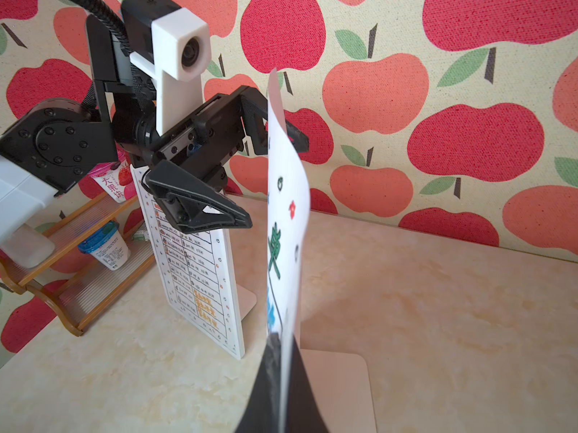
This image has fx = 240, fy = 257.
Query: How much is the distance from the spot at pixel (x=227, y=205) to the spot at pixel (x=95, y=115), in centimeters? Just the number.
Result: 13.5
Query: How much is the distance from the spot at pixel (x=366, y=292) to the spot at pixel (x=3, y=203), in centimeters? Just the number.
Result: 50.3
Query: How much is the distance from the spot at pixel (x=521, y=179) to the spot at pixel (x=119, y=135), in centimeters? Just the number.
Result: 58.9
